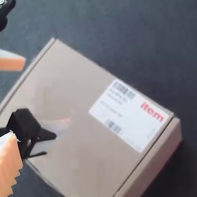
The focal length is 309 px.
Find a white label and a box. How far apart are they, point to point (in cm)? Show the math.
White label: at (129, 113), depth: about 29.2 cm
Box: at (96, 138), depth: about 28.8 cm
Offset across the image: about 3.9 cm
Depth offset = 29.2 - 28.8 = 0.4 cm
Total distance = sqrt(offset across the image^2 + depth offset^2) = sqrt(3.9^2 + 0.4^2) = 3.9 cm
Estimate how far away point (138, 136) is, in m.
0.281
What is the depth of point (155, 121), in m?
0.284
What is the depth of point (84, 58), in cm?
32.4
